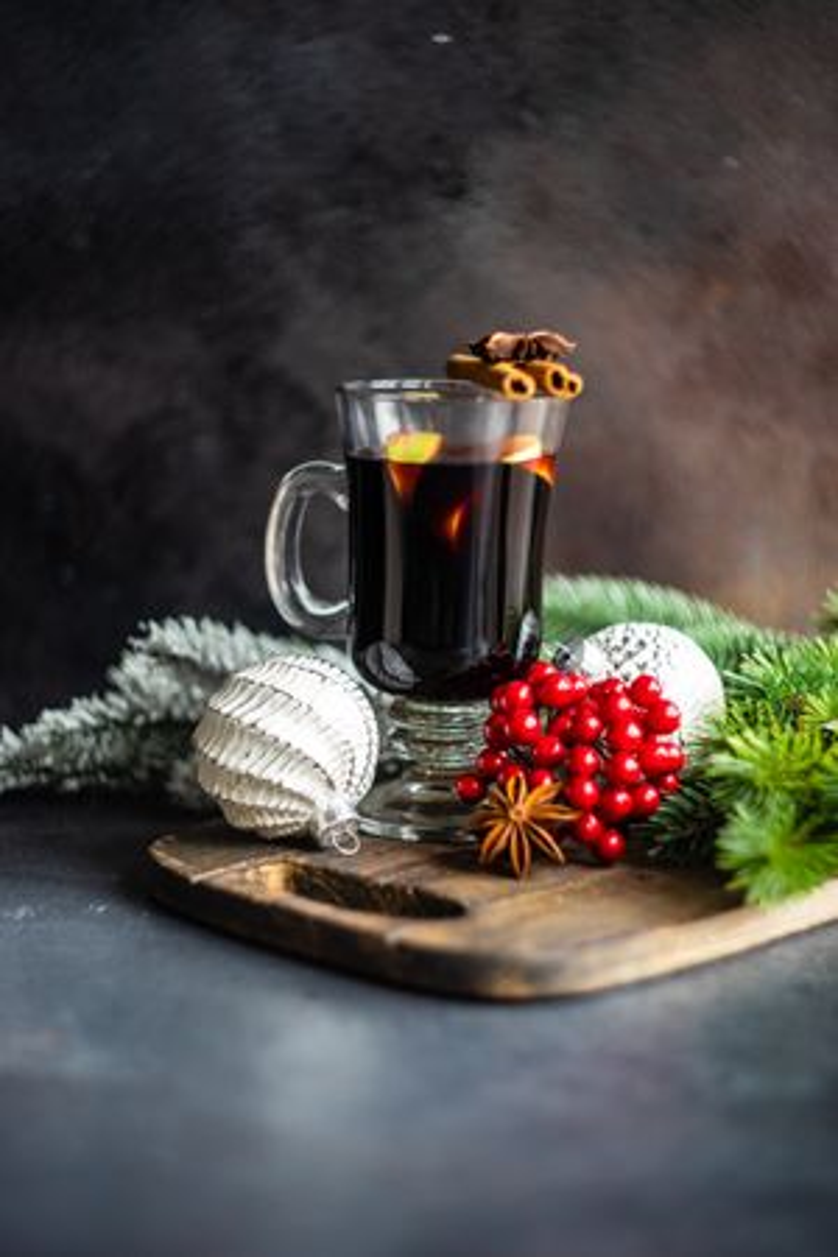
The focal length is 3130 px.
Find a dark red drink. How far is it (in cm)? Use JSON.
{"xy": [445, 568], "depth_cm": 102.5}
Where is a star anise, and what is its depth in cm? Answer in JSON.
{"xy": [520, 822], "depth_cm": 98.0}
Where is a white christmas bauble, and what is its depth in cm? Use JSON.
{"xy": [289, 750], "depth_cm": 100.8}
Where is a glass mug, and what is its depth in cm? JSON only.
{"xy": [428, 571], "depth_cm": 102.5}
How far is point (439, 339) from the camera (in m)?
1.27
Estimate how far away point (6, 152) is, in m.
1.20
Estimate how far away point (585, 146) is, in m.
1.26
